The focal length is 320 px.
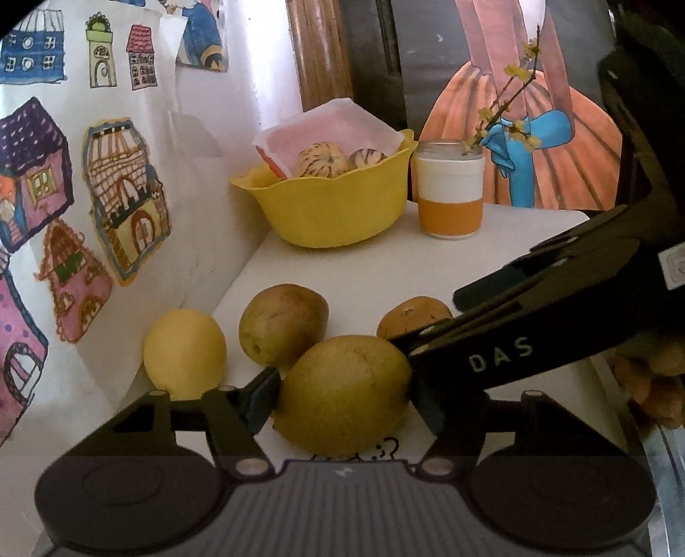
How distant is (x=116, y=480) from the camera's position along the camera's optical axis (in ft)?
0.143

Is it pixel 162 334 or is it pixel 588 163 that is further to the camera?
pixel 588 163

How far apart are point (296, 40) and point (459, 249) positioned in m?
0.367

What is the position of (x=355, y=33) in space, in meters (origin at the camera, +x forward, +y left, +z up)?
(0.486, -0.022, 0.538)

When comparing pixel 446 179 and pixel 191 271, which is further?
pixel 446 179

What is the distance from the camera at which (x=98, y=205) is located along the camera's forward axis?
0.135m

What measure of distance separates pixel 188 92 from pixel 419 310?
283 mm

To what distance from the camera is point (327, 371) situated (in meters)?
0.126

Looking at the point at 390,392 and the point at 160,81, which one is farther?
the point at 160,81

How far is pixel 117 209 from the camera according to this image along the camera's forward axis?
0.499 ft

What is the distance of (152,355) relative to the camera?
0.162 m

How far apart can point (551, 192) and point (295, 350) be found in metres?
0.740

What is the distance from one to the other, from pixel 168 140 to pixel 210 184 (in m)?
0.079

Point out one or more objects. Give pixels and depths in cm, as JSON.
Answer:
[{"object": "pale yellow lemon-like fruit", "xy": [184, 351], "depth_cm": 16.7}, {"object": "large yellow-green rounded fruit", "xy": [344, 393], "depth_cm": 12.1}, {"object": "brownish oval fruit", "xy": [282, 325], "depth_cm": 17.7}]

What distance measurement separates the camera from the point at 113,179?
0.480 ft

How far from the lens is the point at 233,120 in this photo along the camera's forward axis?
0.326 metres

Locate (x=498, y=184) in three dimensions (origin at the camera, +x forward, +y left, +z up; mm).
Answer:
(632, -353, 254)

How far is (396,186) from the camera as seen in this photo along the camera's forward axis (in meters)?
0.308
